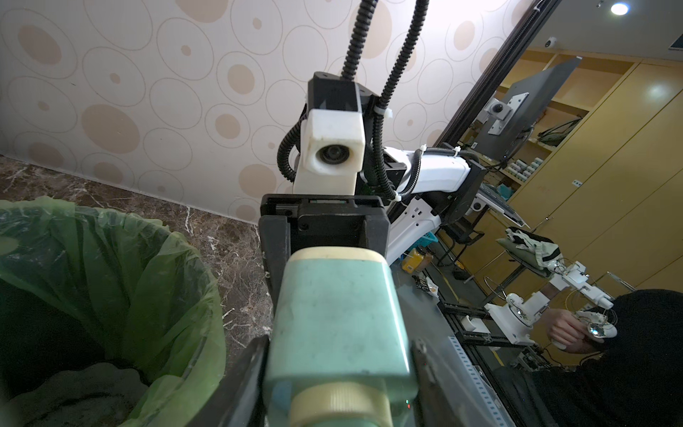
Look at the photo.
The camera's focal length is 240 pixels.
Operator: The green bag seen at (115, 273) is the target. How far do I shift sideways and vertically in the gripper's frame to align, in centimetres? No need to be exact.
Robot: Left: 22 centimetres, down: 7 centimetres.
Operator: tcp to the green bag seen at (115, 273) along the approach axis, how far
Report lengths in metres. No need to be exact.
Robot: ~0.12 metres.
